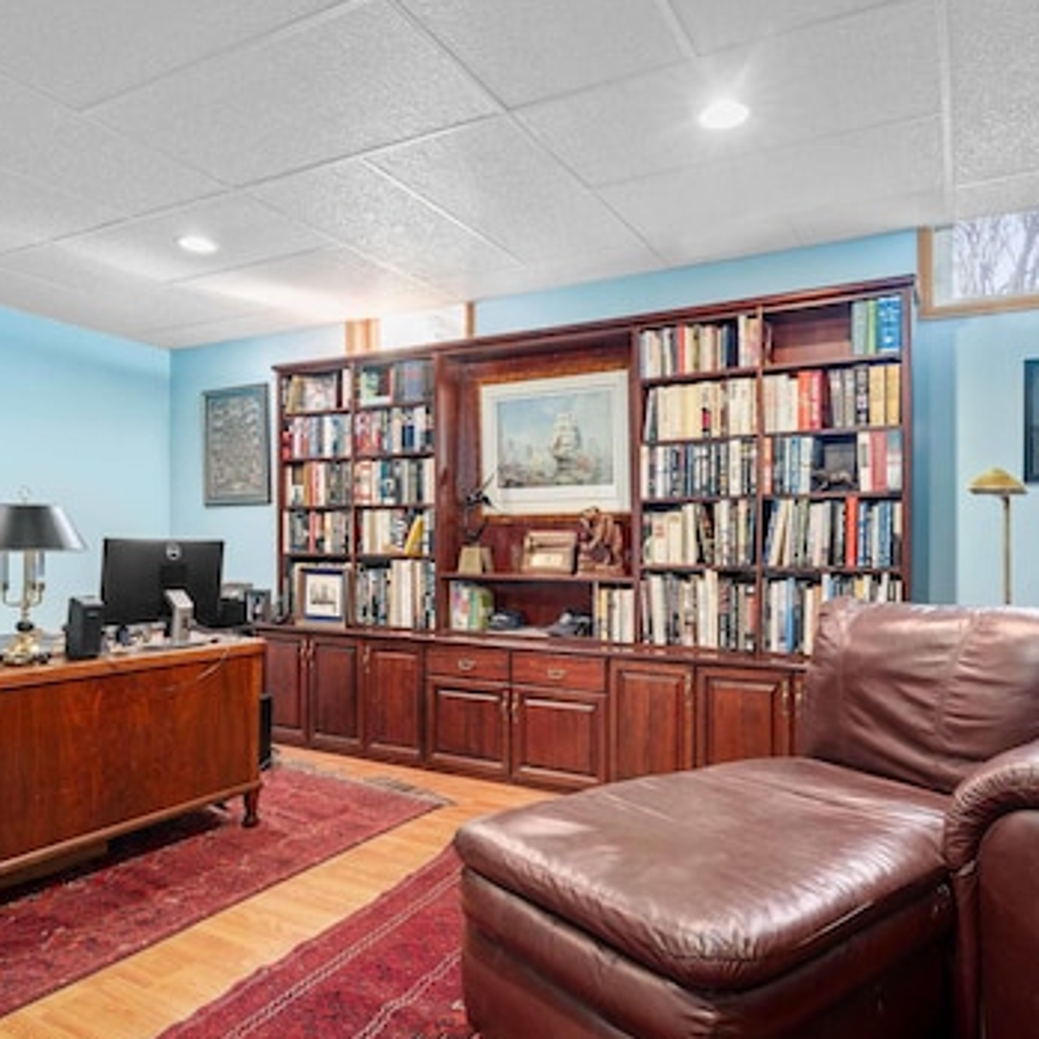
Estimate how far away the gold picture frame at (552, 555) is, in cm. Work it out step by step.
Endpoints: (522, 552), (576, 552)
Real size ≈ 27.9 cm
Apparent size = 576 - 522 = 54 px
Focal length ≈ 810 px
Distance from the camera = focal length * real size / apparent size = 810 * 27.9 / 54 = 418.5 cm
